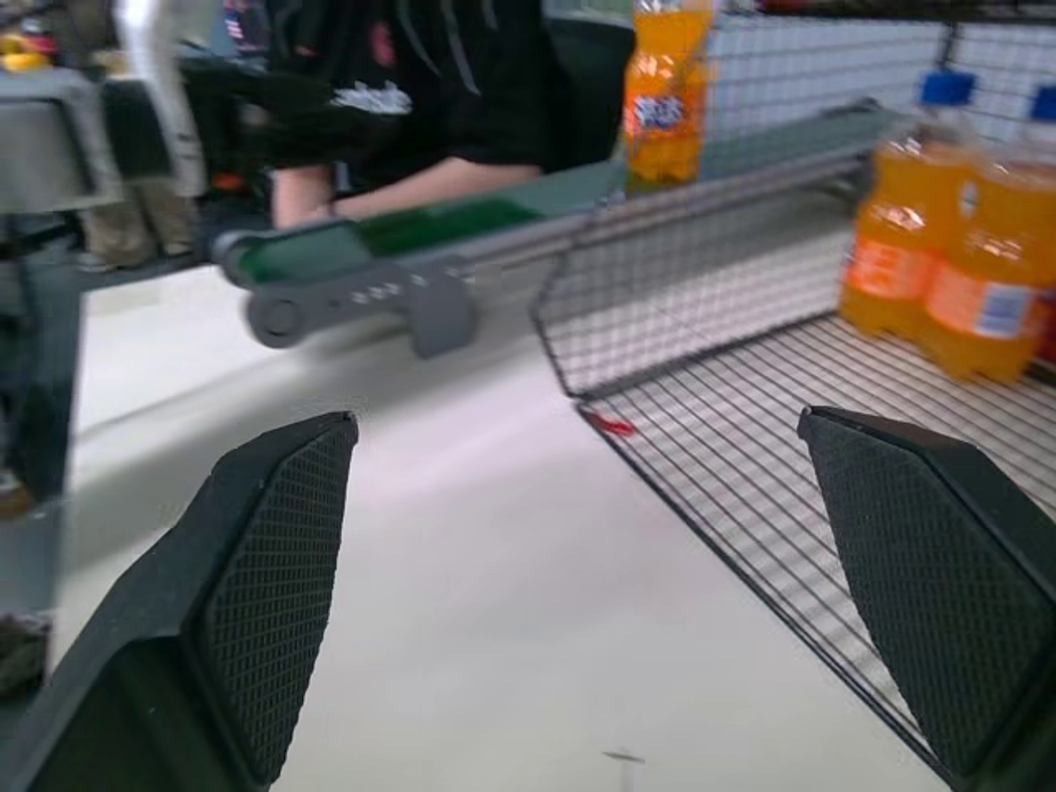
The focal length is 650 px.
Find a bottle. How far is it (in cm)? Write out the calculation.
Position in the image: (669, 91)
Endpoints: (624, 92), (703, 98)
Span in the image = sqrt((703 - 624)**2 + (98 - 92)**2) = 79 px
Actual span ~ 6.0 cm
Depth = focal length * actual span / span in the image = 650 * 6.0 / 79 = 49.4 cm
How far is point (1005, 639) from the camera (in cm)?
6.1
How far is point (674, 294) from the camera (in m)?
0.50
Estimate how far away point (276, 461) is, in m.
0.07
